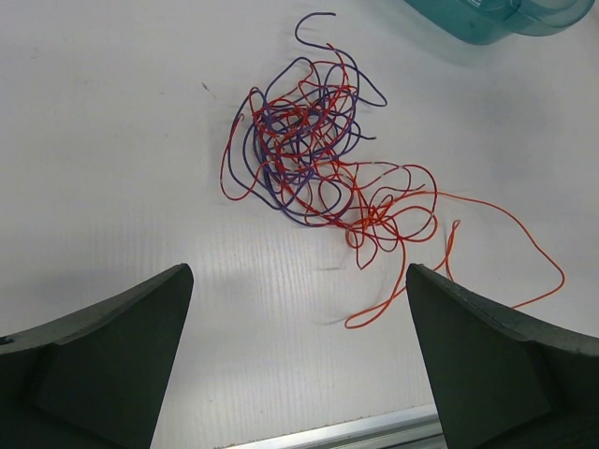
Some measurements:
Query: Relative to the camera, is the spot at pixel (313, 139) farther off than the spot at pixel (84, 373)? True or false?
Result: True
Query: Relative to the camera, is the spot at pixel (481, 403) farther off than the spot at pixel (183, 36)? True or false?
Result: False
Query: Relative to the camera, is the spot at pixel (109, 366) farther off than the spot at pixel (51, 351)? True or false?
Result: True
